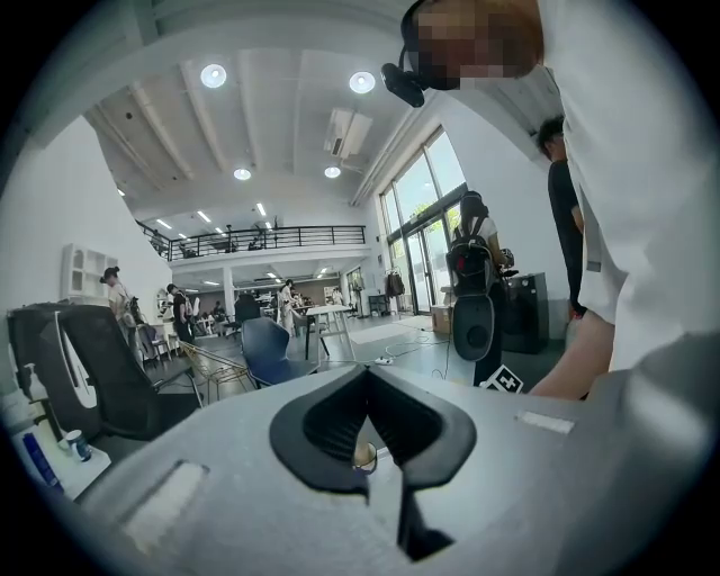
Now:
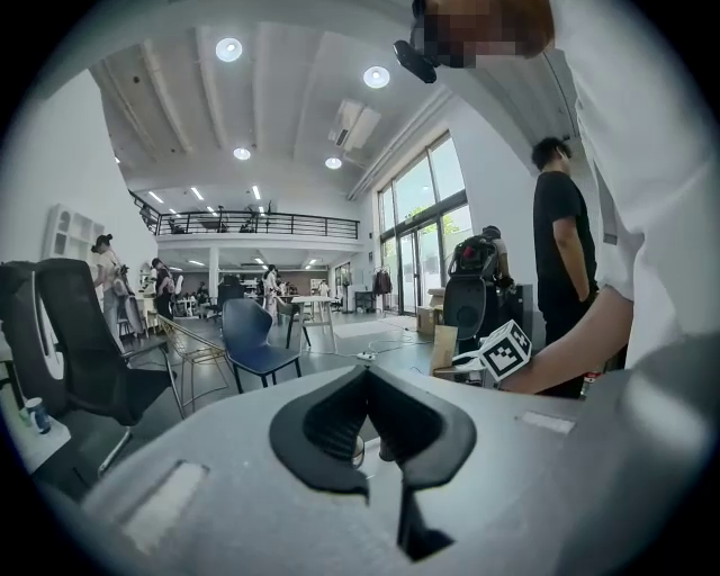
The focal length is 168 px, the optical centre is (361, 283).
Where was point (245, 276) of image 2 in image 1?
[260, 291]
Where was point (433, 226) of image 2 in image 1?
[439, 223]
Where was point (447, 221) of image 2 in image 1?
[452, 215]
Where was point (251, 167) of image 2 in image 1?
[253, 185]
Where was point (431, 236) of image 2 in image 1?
[438, 233]
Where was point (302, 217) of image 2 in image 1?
[308, 228]
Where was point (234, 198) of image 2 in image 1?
[240, 217]
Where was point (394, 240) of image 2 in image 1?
[401, 240]
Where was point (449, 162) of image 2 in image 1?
[446, 157]
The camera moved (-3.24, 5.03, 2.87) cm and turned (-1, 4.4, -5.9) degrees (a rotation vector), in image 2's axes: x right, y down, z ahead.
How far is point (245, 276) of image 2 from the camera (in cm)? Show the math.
Same point in image 1: (260, 291)
Lens distortion: too large to triangulate
Estimated depth ≈ 572.2 cm
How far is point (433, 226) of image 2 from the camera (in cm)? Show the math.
Same point in image 1: (439, 223)
Lens distortion: small
With the camera's turn undone = (439, 223) rotated by (1, -4.4, 5.9) degrees = (430, 229)
Parallax in x = 430 − 433 = -3 px, too small to triangulate
Estimated depth ≈ 383.3 cm
